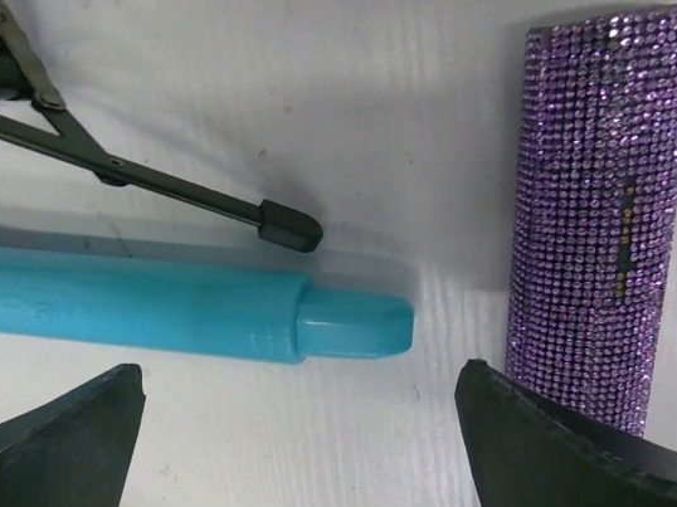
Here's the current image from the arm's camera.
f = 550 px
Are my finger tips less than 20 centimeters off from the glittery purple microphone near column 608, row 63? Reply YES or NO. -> YES
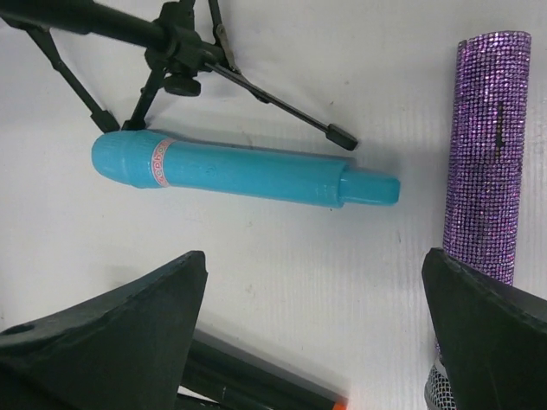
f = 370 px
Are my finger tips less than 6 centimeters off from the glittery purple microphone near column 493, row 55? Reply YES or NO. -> NO
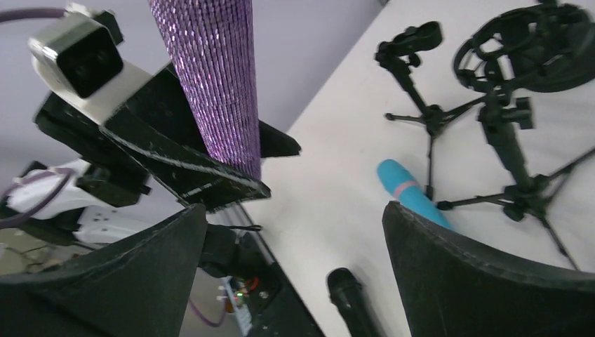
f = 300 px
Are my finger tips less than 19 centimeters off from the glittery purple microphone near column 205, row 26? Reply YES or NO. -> YES
